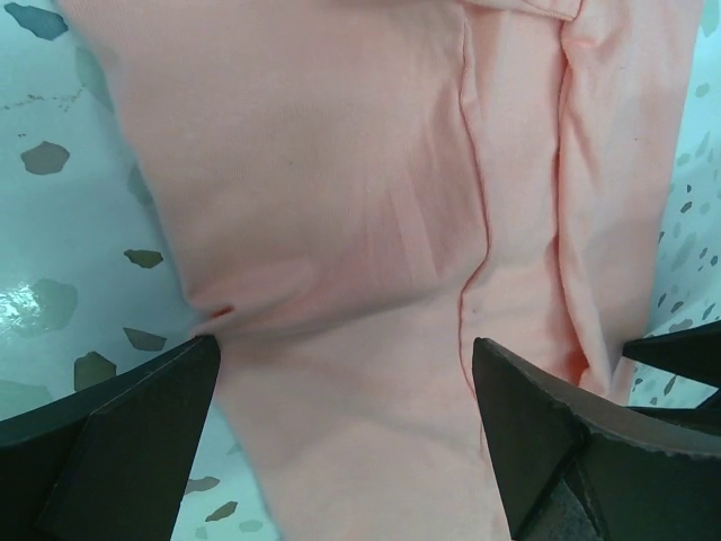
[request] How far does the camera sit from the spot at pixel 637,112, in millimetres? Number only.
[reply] 197
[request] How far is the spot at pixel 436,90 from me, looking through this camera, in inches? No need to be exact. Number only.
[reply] 6
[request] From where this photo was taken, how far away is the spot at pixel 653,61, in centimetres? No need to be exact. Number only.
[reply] 19
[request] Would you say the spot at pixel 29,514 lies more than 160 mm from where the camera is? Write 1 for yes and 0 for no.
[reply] 0
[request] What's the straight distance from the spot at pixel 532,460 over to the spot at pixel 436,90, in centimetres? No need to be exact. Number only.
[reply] 12
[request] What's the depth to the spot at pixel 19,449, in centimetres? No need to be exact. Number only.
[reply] 6
